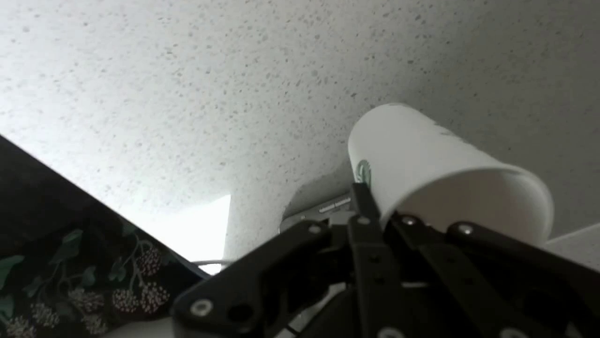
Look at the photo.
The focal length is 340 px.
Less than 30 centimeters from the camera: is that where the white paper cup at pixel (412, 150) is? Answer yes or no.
yes

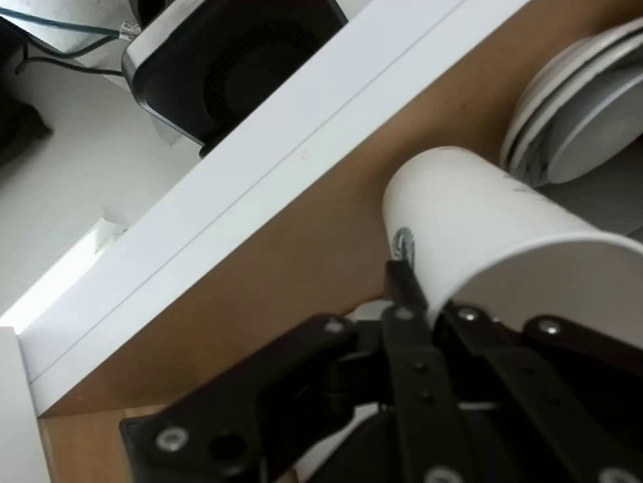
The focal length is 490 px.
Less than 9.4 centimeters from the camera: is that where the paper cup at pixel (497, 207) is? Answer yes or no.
no

